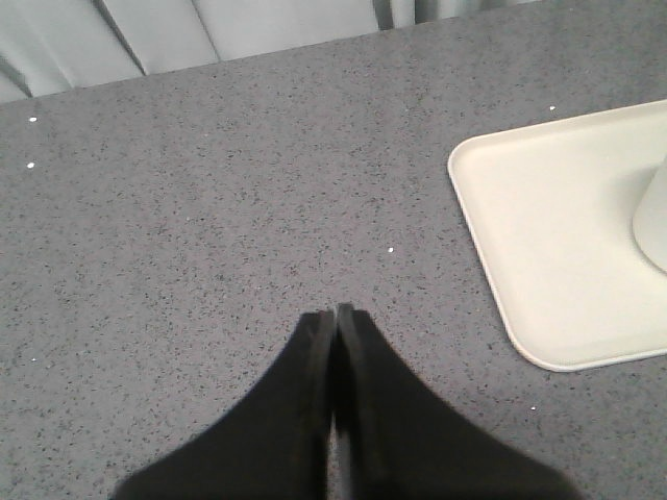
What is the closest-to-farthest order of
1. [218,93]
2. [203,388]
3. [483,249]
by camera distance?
[203,388] < [483,249] < [218,93]

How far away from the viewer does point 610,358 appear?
343 mm

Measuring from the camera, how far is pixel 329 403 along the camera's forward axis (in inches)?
3.81

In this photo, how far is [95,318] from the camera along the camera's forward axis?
423 millimetres

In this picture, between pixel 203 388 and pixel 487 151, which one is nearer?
pixel 203 388

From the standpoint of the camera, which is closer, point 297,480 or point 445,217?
point 297,480

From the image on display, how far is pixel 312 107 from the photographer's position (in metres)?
0.54

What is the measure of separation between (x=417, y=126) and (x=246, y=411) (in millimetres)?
452

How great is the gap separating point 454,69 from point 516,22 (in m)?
0.10

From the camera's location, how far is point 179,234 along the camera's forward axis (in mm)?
463

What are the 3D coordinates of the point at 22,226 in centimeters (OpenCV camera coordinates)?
(-29.9, 0.0, 49.4)

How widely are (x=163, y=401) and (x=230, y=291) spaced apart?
9.6cm

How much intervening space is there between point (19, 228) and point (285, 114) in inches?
11.05

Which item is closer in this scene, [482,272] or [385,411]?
[385,411]

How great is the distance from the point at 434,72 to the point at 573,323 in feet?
0.98

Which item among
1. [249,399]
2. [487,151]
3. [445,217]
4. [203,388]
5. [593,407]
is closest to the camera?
[249,399]

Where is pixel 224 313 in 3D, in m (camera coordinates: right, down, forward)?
(-0.088, 0.069, 0.410)

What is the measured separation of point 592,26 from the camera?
548 millimetres

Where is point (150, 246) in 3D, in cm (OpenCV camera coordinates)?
(-16.4, 1.8, 45.9)

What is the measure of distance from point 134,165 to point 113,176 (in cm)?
2.4

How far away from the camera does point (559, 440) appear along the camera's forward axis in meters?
0.32

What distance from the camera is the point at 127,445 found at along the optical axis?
1.178ft

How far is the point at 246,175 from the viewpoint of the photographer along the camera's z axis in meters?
0.49
